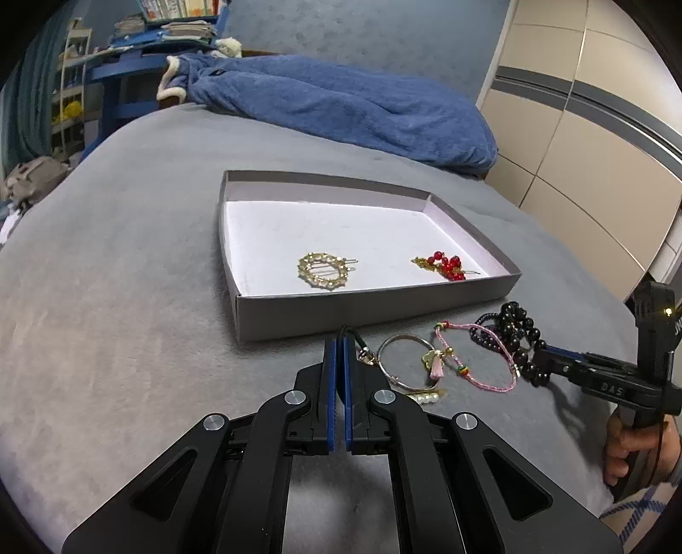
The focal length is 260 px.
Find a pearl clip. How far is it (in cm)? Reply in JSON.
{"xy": [426, 397], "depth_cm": 14.0}
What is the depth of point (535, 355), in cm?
18.7
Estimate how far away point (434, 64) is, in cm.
129.5
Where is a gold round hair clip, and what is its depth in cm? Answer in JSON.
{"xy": [323, 271], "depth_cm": 20.4}
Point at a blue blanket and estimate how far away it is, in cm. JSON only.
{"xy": [341, 106], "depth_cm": 79.2}
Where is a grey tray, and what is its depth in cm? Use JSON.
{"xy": [375, 308], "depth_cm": 15.9}
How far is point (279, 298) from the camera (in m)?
0.12
